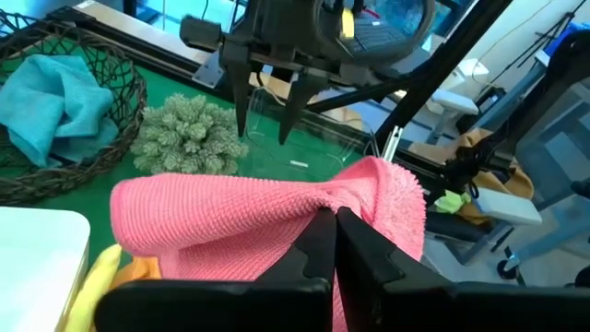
Prompt: Camera distance of the surface at x=501, y=254? Round it.
Response: The surface at x=501, y=254 sits about 2.0 metres away.

Prompt: For this image, determine the depth of the surface at x=197, y=100. Round it.
Response: Estimated at 0.4 metres.

Prompt: Less than 1 metre from the camera: is that where the surface at x=20, y=49 is?
Response: yes

Prompt: What is the Euclidean distance between the surface at x=197, y=100 and the surface at x=20, y=49? Round it.
Response: ~0.4 metres

